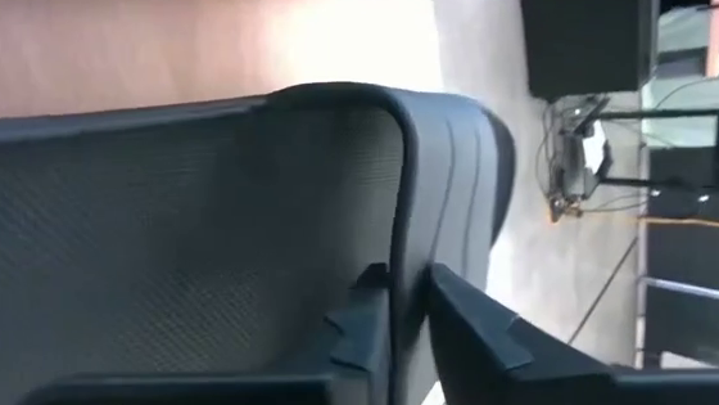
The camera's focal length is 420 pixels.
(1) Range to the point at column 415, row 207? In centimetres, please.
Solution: 9.0 centimetres
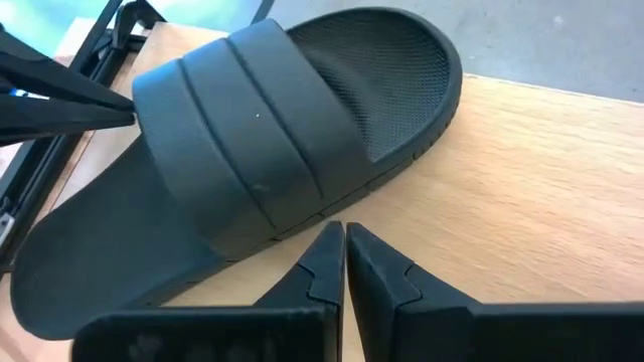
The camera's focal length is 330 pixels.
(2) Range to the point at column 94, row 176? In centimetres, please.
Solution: 22.3 centimetres
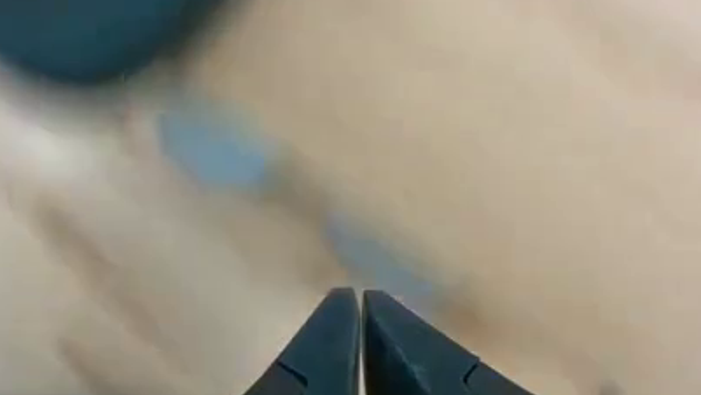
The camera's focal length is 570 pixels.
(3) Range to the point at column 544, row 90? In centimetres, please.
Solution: 30.7 centimetres
